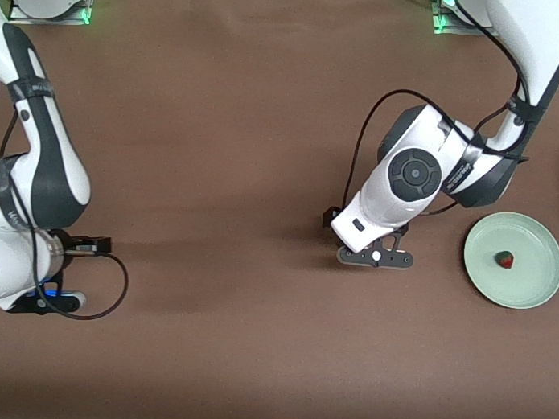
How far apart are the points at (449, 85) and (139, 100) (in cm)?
70.7
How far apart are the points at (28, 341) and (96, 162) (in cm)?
39.0
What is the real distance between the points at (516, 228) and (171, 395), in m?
0.769
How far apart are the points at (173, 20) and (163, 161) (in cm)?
36.6
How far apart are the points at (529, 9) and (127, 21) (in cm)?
92.0
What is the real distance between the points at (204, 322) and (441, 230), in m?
0.520
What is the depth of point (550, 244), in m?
1.071
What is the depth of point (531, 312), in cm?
102.6
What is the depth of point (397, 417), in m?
0.976
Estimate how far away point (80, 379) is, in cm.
99.6
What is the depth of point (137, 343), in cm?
101.8
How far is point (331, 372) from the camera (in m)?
1.003
